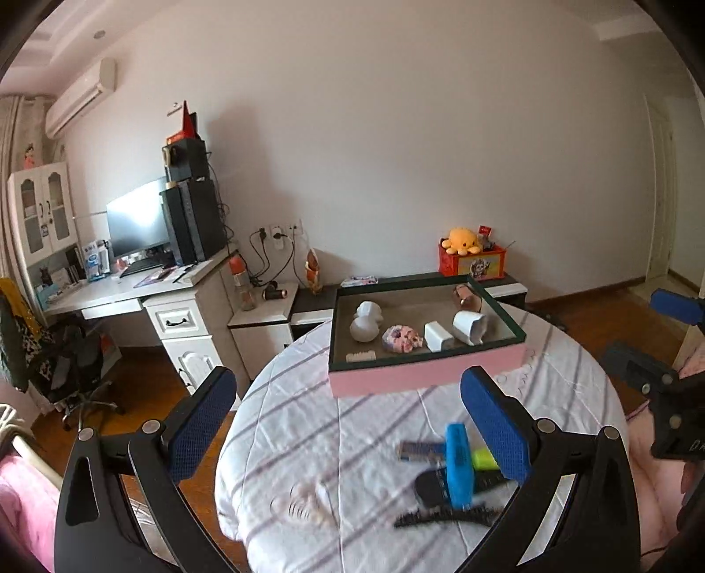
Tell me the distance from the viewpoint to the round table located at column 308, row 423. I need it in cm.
30.6 cm
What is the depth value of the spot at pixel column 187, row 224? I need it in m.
1.015 m
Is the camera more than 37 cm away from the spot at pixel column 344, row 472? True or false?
false
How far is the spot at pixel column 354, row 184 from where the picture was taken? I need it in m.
1.294 m
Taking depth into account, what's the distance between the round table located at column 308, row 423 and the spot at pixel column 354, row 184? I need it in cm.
121.3 cm
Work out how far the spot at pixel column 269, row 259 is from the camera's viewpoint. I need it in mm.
1421 mm
